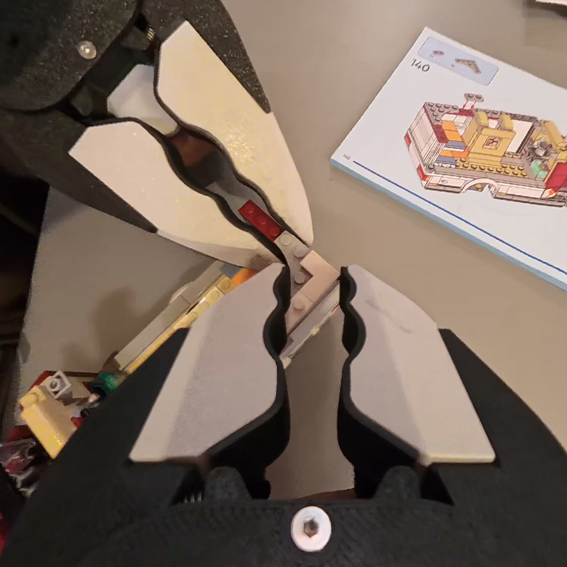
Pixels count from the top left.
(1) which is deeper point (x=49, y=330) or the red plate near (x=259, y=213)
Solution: Point (x=49, y=330).
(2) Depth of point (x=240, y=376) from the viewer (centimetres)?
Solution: Approximately 8.1 cm.
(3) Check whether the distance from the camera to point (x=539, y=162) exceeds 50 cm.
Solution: Nope.
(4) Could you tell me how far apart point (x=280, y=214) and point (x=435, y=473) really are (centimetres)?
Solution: Approximately 10.9 cm.
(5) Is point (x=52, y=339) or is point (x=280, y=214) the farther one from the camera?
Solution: Point (x=52, y=339).
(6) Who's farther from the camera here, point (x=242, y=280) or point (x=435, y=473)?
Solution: Point (x=242, y=280).
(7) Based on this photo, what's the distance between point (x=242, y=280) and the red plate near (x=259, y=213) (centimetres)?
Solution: Approximately 3.1 cm.
